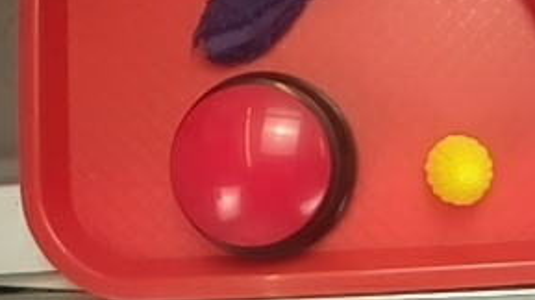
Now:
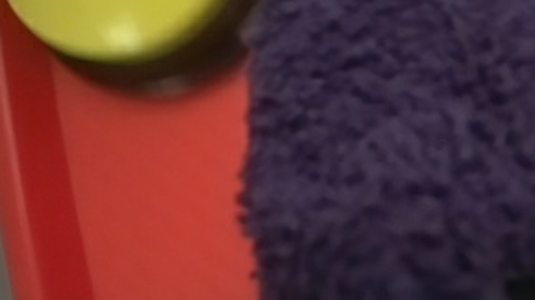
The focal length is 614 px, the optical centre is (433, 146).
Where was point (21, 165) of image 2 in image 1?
out of view
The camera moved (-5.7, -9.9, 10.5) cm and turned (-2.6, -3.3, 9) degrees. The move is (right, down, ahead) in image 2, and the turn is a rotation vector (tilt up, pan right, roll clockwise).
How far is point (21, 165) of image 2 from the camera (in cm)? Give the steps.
Match in image 1: out of view, so can't triangulate
Depth by eye ≈ 21.2 cm
